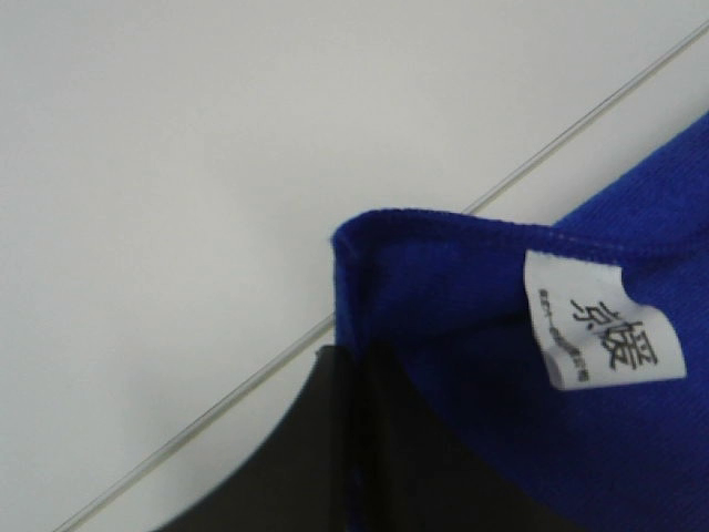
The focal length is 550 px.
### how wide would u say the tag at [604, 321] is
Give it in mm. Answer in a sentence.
It measures about 35 millimetres.

